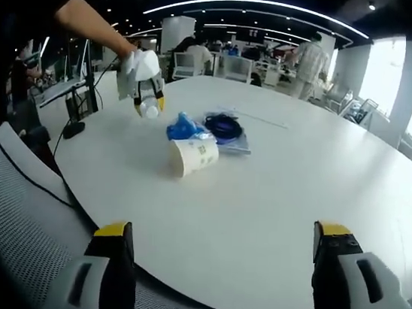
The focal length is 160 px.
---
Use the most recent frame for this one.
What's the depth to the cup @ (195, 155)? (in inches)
The depth of the cup @ (195, 155) is 11.6 inches.
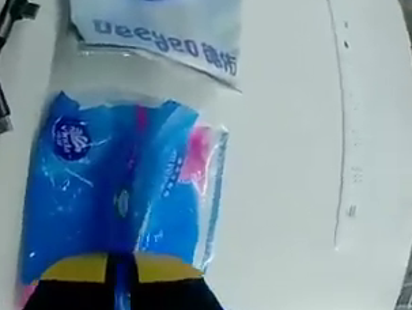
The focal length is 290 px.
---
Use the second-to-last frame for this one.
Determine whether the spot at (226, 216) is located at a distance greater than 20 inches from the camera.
Nope
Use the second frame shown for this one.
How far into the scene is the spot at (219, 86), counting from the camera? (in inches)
The spot at (219, 86) sits 7.2 inches from the camera.
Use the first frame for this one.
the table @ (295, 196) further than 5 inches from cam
Yep
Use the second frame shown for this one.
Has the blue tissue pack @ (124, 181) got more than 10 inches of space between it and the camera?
Nope
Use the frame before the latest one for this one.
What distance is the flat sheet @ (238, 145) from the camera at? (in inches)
The distance from the camera to the flat sheet @ (238, 145) comes out to 15.4 inches.
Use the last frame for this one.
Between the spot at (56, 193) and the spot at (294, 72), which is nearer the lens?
The nearer to the camera, of the spot at (294, 72) and the spot at (56, 193), is the spot at (56, 193).
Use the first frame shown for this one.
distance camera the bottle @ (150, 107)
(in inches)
The distance between the lens and the bottle @ (150, 107) is 15.1 inches.
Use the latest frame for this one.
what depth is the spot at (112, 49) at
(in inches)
The distance from the camera to the spot at (112, 49) is 4.7 inches.
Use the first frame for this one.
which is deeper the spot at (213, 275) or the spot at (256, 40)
Of the spot at (213, 275) and the spot at (256, 40), the more remote from the camera is the spot at (256, 40).
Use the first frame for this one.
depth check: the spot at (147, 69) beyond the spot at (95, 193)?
Yep
